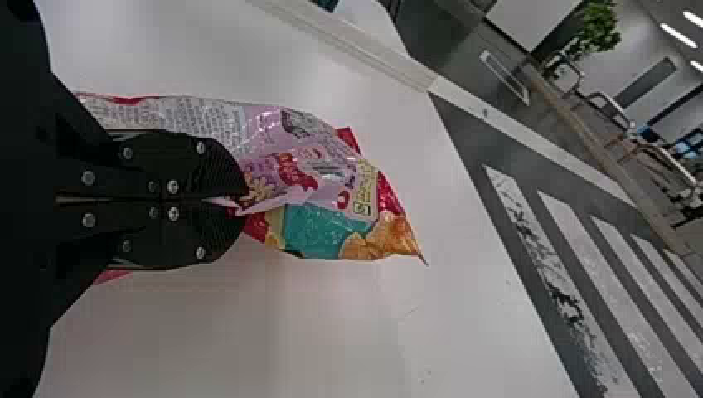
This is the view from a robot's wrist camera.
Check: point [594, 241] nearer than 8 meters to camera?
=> yep
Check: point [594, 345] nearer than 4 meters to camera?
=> yep
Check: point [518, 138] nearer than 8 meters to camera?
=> yep
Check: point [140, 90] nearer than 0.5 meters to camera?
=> yep
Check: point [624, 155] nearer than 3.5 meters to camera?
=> nope
